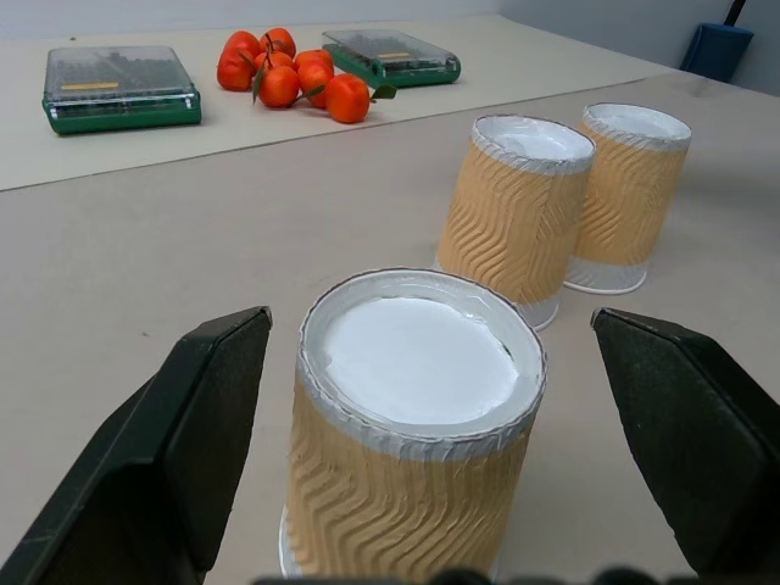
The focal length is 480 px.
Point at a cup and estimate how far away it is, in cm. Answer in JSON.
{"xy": [414, 427], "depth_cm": 9.5}
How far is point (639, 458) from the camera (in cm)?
8.6
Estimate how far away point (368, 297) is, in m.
0.122
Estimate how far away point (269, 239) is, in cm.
28.1
